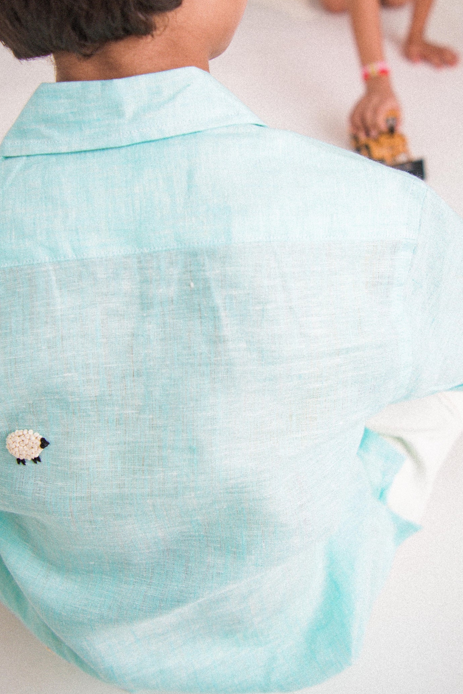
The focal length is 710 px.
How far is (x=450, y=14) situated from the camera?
1971 millimetres

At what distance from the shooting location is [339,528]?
75cm

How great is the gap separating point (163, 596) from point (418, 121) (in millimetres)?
1339

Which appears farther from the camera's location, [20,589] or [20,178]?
[20,589]

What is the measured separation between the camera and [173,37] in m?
0.53

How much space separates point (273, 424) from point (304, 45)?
163 cm

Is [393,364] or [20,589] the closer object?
[393,364]

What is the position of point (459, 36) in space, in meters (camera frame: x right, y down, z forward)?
(0.60, -0.82, 1.88)

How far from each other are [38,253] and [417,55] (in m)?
1.62

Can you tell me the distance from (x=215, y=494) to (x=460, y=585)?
524 millimetres

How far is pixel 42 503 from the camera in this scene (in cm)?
53

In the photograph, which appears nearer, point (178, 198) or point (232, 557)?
point (178, 198)

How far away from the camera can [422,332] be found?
522 millimetres

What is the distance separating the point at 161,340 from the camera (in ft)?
1.56

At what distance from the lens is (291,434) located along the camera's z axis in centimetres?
51

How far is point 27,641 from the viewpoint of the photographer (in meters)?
0.89

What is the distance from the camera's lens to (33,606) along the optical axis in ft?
2.28

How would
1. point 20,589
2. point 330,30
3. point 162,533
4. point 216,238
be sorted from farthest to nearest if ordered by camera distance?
point 330,30 > point 20,589 > point 162,533 > point 216,238

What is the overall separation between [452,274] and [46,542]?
39 cm

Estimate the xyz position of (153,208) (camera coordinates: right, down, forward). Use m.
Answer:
(-0.05, -0.09, 0.45)

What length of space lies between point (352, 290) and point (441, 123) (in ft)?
4.23

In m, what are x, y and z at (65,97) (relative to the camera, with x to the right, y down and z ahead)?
(-0.12, -0.18, 0.50)

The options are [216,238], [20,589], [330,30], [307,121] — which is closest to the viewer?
[216,238]
